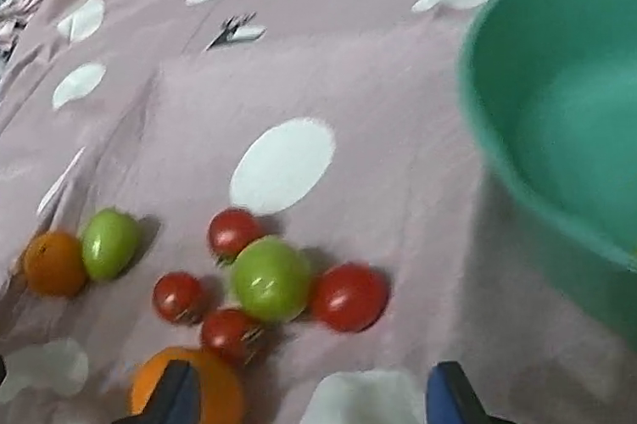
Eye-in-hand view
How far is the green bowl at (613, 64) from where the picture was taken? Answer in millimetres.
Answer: 238 mm
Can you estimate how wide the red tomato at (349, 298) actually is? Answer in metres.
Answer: 0.031 m
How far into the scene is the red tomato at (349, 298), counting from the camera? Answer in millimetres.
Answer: 209 mm
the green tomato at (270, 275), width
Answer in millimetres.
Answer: 35 mm
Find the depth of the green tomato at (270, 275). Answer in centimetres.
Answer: 20.6 cm
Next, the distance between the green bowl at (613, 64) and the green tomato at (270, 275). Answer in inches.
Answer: 8.4 in
